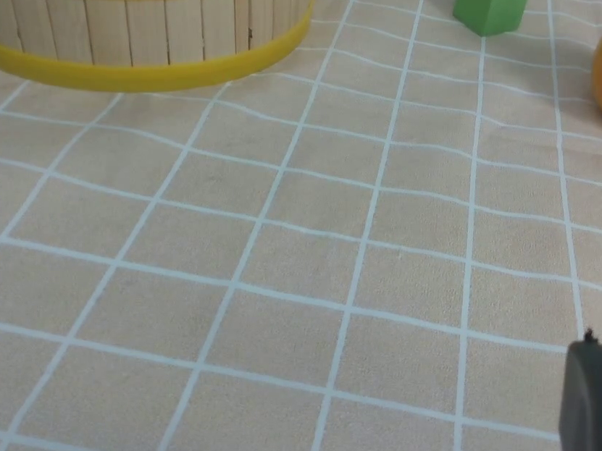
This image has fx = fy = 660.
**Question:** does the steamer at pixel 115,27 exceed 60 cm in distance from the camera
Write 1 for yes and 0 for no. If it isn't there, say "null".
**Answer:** 0

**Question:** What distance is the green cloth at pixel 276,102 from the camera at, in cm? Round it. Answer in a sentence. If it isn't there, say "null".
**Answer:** null

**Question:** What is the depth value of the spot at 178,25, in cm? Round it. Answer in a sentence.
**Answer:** The camera sees the spot at 178,25 at a depth of 35 cm.

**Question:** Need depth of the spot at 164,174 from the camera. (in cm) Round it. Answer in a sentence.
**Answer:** The image puts the spot at 164,174 at a depth of 32 cm.

